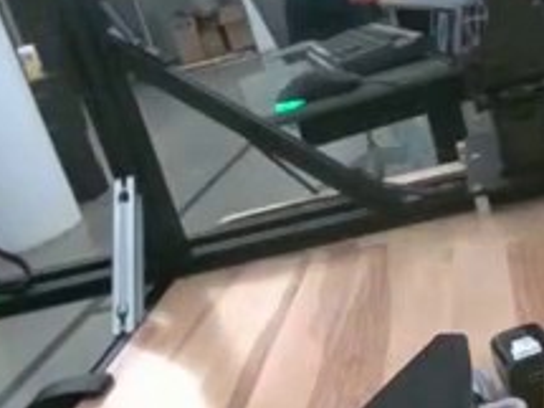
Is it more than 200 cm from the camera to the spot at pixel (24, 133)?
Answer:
yes
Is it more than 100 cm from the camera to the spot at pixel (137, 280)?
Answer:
no
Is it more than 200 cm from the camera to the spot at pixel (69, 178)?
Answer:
yes
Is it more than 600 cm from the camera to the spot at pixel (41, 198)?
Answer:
no
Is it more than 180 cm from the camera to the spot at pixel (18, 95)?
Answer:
yes
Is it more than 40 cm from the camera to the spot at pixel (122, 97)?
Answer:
yes
